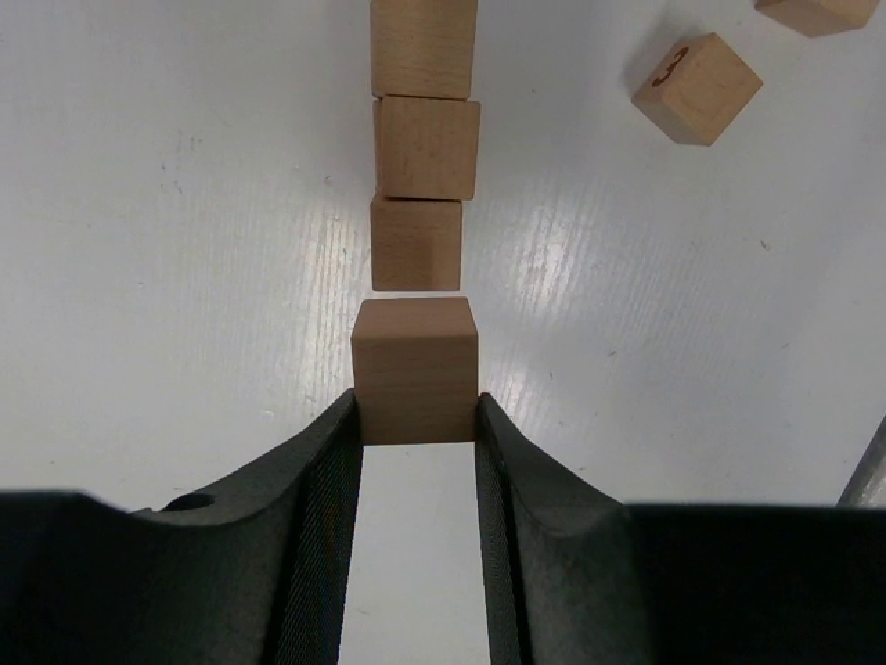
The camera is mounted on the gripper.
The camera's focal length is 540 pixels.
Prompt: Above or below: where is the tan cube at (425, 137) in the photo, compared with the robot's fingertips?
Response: above

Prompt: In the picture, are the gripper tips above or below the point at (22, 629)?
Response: above

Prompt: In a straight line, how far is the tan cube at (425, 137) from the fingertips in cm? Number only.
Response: 8.0

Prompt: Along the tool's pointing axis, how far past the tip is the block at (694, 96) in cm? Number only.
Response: 12.2

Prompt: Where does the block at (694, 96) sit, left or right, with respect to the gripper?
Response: right

